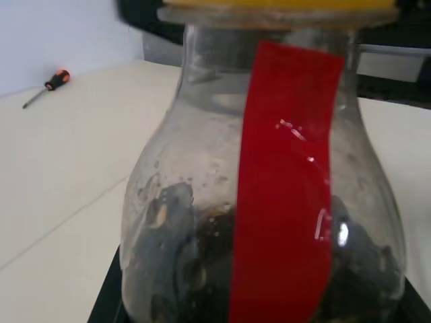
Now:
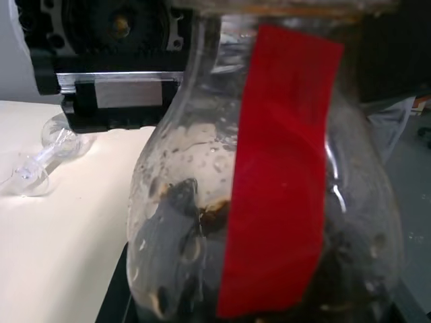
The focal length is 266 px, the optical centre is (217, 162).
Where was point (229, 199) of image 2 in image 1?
moved
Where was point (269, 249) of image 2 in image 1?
on the gripper
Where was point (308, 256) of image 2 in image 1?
on the gripper
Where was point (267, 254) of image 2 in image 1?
on the gripper
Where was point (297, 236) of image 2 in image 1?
on the gripper
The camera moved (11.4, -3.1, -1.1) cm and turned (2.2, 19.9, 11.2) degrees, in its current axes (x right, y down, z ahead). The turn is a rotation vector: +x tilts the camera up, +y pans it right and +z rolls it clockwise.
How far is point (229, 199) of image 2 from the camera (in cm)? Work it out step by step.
Same point in image 1: it moved, so can't triangulate
Depth by eye ≈ 6.2 cm
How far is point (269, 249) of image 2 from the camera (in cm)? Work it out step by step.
Same point in image 1: it moves with the camera, so can't triangulate
Depth by eye ≈ 5.5 cm
